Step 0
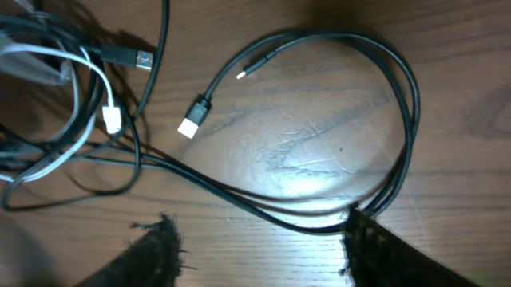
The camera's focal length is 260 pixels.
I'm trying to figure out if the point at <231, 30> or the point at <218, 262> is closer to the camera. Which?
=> point at <231, 30>
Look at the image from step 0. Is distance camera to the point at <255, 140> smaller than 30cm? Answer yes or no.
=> Yes.
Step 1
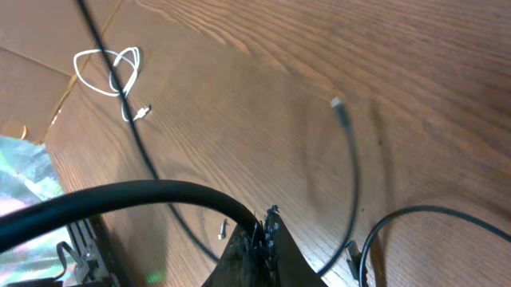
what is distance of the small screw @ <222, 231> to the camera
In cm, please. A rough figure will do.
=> 32
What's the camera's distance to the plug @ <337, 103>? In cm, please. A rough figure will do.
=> 29
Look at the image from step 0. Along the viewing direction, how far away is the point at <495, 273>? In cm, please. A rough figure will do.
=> 19
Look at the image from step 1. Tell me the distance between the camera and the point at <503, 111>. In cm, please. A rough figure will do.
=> 21
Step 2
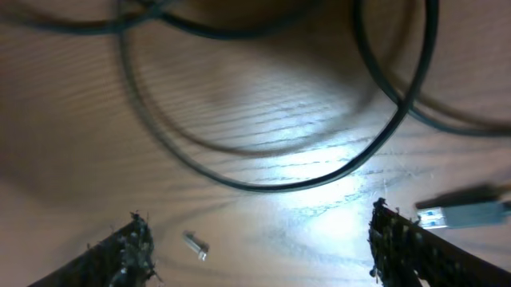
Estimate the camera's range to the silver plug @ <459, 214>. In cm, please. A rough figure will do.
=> 15
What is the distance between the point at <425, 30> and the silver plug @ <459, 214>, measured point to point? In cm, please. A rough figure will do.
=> 11
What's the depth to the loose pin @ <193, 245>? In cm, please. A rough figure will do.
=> 20
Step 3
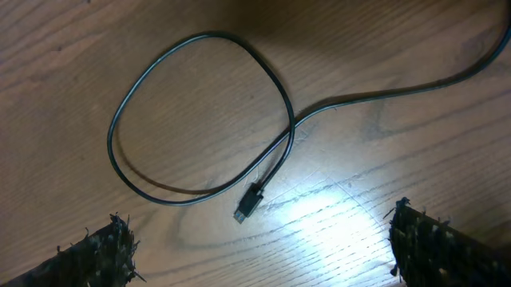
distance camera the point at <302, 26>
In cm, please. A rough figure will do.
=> 23
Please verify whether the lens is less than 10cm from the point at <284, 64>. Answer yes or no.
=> No.
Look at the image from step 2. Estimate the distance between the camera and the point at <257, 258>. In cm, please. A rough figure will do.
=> 19
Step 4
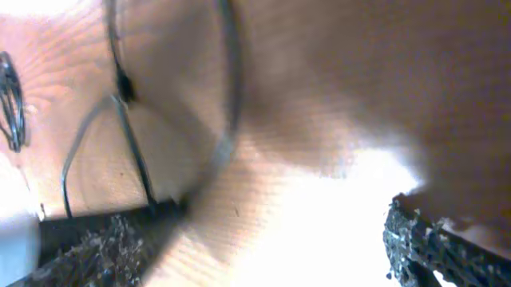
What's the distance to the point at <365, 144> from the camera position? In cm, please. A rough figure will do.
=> 9
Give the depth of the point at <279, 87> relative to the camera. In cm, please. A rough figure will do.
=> 11
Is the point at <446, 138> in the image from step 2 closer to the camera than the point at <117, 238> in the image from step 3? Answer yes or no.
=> No.
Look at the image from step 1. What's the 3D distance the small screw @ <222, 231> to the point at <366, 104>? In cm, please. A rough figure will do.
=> 23
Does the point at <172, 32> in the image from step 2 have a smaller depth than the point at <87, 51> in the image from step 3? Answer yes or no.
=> Yes.
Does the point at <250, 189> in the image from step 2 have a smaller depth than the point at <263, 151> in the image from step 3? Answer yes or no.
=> Yes.
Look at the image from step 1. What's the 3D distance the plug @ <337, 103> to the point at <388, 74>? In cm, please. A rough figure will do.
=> 6
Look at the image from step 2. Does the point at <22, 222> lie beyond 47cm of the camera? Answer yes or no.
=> No.
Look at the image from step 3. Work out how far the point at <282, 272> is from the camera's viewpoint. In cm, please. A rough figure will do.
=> 27
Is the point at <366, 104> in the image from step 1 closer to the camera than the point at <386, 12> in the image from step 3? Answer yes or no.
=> No.
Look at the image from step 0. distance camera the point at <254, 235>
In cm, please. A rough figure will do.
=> 24
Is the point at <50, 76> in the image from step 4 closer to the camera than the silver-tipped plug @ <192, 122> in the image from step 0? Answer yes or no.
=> No.
